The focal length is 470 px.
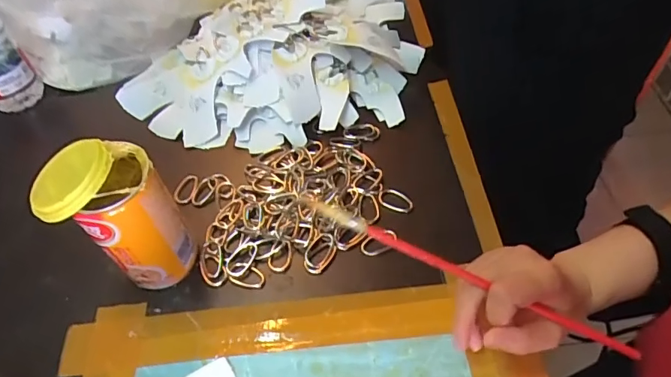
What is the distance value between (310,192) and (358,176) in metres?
0.054

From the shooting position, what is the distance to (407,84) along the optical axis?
526 millimetres

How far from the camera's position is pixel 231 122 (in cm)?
50.6

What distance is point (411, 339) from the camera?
36.5 centimetres

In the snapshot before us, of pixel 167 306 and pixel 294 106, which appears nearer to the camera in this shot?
pixel 167 306

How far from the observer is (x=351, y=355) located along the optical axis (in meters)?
0.363

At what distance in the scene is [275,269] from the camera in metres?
0.413

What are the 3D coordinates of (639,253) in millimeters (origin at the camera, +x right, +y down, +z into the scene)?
(235, 50, 366)

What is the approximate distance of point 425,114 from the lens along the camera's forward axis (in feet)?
1.671

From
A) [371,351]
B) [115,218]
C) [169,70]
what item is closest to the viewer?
[115,218]

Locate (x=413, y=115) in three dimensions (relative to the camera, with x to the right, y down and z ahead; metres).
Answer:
(0.083, -0.078, 0.504)

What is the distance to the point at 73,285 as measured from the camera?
1.372ft

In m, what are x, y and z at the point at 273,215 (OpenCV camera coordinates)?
(-0.057, 0.025, 0.436)

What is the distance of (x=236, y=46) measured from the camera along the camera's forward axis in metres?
0.498

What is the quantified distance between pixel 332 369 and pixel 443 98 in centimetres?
31.5

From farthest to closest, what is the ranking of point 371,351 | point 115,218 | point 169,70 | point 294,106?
point 169,70 → point 294,106 → point 371,351 → point 115,218

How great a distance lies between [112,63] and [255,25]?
0.636 ft

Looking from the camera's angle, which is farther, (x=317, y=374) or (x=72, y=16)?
(x=72, y=16)

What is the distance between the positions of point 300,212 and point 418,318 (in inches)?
5.49

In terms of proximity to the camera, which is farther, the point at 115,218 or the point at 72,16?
the point at 72,16

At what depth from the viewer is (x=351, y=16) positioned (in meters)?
0.541

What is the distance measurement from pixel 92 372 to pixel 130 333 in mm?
37

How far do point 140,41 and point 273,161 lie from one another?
0.253 m
